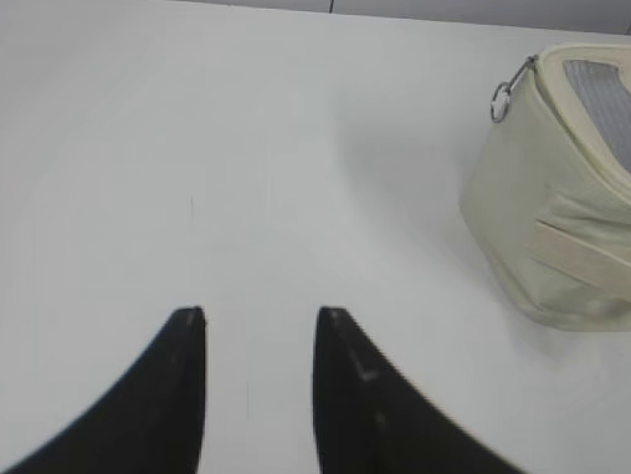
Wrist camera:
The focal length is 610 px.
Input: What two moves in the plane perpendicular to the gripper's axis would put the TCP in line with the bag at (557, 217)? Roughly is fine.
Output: 0.16 m to the right; 0.06 m down
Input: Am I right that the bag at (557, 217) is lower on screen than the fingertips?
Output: no
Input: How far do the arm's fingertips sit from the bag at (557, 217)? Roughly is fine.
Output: 0.27 m
